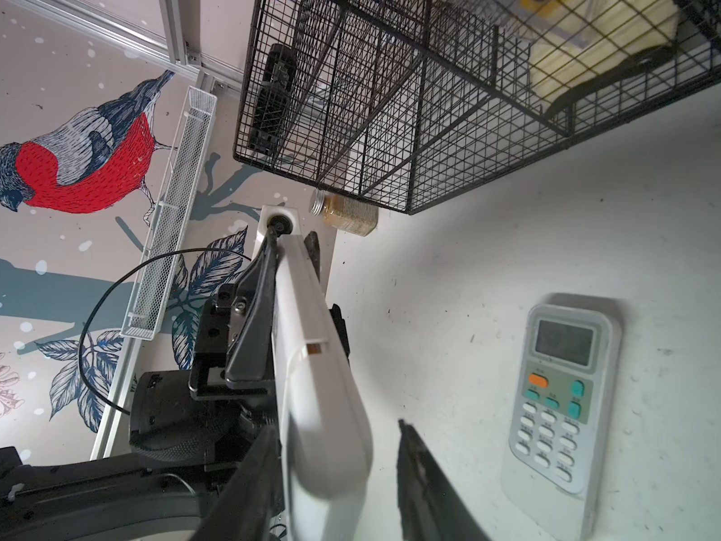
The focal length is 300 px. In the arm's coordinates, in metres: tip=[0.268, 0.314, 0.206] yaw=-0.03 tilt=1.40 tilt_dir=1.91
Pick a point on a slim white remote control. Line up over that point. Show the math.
Slim white remote control: at (551, 466)
Spot straight below the gripper: (663, 474)
Offset right in the picture ≈ -0.050 m
Offset up in the picture ≈ 0.008 m
Picture right, in the arm's axes = (cos(yaw), sin(yaw)) = (cos(-0.03), sin(-0.03)) = (1.000, -0.030)
Picture up, in the arm's axes = (-sin(yaw), cos(yaw)) = (0.030, 1.000)
Move = offset right · picture right + offset up · picture up = -0.050 · (1.000, -0.030) + 0.008 · (0.030, 1.000) = (-0.050, 0.009) m
New position = tip + move = (0.268, 0.314) + (-0.050, 0.009) = (0.218, 0.323) m
Distance to move = √((-0.050)² + 0.009²) = 0.051 m
Lined up already (within 0.02 m)? 0.051 ≥ 0.02, so no
